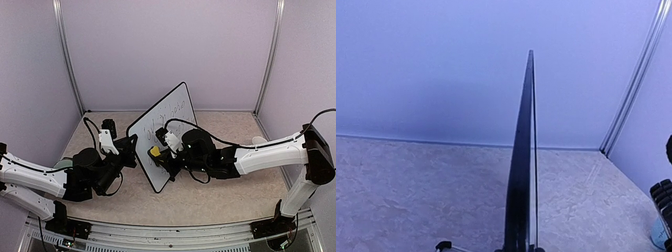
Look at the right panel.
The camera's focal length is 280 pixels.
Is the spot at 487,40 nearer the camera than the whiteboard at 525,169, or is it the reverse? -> the whiteboard at 525,169
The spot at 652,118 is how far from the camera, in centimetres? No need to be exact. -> Somewhere near 80 centimetres.
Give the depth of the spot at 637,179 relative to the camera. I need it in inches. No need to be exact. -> Estimated at 33 inches.
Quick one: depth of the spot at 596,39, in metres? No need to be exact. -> 0.72 metres, roughly.
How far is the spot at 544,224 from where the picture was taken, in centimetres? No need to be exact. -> Somewhere near 50 centimetres.
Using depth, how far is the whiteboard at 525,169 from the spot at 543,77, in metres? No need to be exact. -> Straight line: 0.65 metres.
